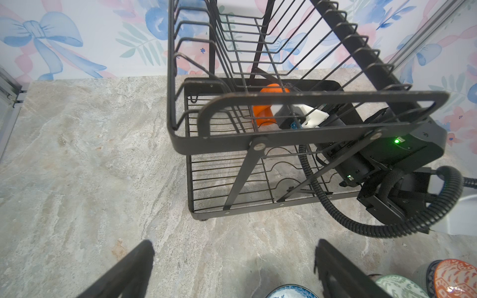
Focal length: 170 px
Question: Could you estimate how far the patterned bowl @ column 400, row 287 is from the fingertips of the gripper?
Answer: 308 mm

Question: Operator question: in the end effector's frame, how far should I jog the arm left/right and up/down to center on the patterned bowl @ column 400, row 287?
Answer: right: 240 mm, then down: 181 mm

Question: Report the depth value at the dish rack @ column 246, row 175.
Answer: 150 mm

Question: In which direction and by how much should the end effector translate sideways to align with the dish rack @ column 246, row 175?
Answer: right: 12 mm

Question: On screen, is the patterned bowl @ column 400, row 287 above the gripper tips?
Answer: no

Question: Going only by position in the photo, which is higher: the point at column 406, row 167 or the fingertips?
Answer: the point at column 406, row 167

